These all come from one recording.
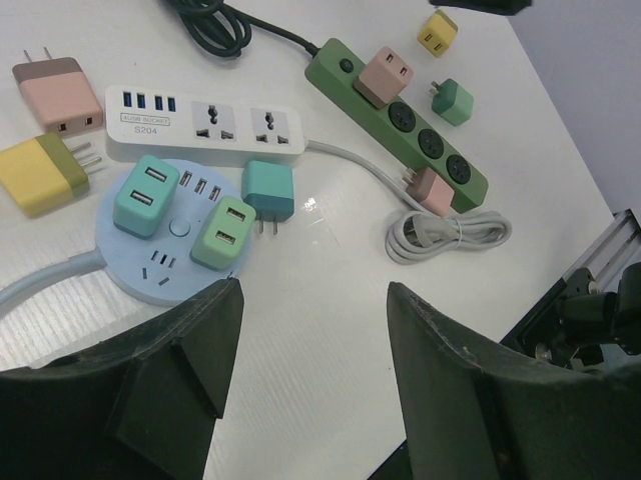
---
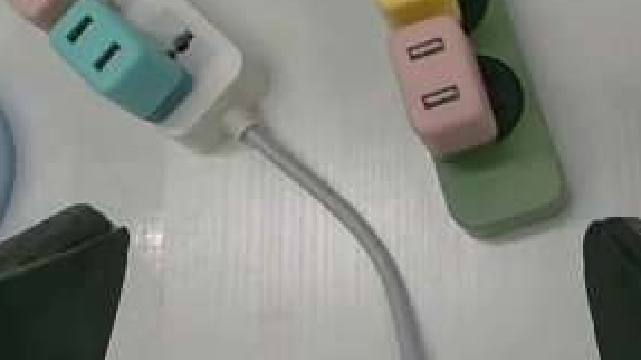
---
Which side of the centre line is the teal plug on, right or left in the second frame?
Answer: left
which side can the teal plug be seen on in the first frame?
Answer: left
